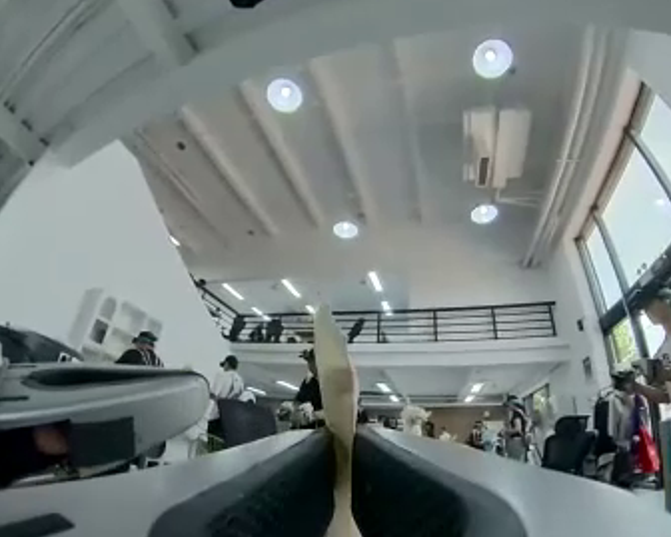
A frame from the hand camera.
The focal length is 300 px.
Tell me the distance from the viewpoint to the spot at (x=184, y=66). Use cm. 133.6 centimeters.
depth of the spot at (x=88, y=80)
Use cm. 158.1 centimeters.
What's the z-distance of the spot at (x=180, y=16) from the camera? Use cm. 125.3 centimeters.
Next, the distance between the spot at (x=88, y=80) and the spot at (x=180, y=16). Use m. 0.947 meters.
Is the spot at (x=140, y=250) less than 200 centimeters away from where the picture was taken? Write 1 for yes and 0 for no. 0
